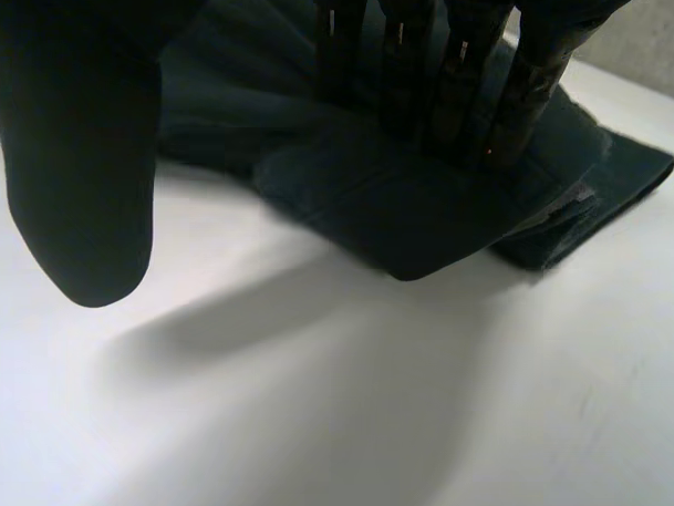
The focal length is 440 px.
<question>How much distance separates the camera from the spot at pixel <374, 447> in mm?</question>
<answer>121 millimetres</answer>
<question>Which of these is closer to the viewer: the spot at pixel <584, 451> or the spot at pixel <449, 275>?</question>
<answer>the spot at pixel <584, 451></answer>
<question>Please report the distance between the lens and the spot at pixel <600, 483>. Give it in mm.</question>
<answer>126 millimetres</answer>
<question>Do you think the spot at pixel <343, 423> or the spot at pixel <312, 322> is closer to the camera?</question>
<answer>the spot at pixel <343, 423></answer>
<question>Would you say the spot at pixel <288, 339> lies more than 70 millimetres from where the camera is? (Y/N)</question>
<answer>Y</answer>
